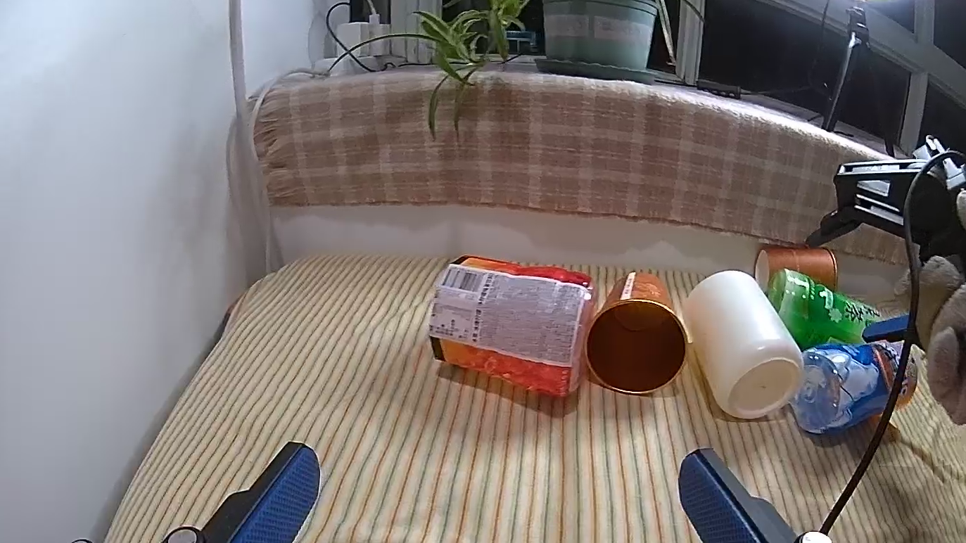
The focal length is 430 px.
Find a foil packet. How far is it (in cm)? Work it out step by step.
Position in the image: (511, 324)
Edge pixels: (430, 311), (585, 336)
Apparent size = sqrt((585 - 430)^2 + (336 - 311)^2) = 157 px
Actual size: about 10.0 cm
Depth = focal length * actual size / apparent size = 430 * 10.0 / 157 = 27.4 cm
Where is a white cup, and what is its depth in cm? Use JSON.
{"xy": [739, 349], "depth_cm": 25.2}
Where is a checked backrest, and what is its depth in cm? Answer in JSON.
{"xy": [564, 149], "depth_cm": 38.1}
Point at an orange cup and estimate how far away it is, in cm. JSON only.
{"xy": [638, 340], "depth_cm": 33.4}
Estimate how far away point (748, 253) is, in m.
0.421
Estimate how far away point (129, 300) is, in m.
0.268
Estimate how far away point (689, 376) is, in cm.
31.6
